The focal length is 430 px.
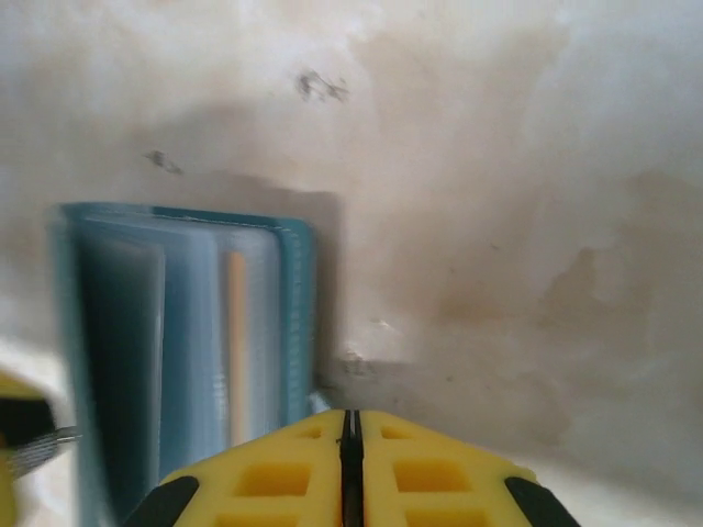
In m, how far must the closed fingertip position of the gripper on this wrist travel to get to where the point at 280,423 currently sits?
0.028

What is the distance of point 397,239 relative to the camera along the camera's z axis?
0.104m

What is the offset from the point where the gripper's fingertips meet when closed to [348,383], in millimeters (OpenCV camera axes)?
(-1, -5, 22)

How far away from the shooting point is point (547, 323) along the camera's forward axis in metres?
0.094

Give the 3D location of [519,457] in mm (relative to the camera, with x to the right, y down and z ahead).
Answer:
(39, 44, 101)

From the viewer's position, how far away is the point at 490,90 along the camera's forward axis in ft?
0.299

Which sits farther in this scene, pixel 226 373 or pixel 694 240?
pixel 226 373

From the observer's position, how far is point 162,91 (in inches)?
4.86

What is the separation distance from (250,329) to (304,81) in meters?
0.063

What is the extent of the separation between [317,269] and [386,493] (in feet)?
0.207

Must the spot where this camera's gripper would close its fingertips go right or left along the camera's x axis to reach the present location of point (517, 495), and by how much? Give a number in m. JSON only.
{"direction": "right", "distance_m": 0.022}

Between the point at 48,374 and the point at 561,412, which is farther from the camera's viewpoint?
the point at 48,374

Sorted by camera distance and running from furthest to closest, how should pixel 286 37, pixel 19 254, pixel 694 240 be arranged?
pixel 19 254
pixel 286 37
pixel 694 240

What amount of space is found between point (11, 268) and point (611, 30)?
202 millimetres

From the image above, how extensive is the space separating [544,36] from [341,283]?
0.230 feet

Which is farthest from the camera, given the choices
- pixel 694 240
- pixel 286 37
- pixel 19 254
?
pixel 19 254

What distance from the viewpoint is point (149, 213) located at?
132mm

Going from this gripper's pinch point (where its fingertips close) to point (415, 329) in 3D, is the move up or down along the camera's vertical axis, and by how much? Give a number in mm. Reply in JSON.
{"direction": "up", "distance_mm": 20}

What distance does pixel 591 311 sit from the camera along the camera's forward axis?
9.0 centimetres

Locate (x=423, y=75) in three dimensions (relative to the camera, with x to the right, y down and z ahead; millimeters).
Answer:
(16, -43, 96)

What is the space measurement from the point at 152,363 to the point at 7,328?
0.294ft

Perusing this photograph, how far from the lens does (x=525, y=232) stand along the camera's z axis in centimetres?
9.3

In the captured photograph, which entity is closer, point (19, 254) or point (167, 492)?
point (167, 492)

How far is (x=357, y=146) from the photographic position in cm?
10.4

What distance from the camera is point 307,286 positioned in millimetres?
108

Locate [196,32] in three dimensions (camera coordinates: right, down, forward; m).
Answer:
(-0.042, -0.064, 0.116)

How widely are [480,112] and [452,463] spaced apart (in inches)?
2.76
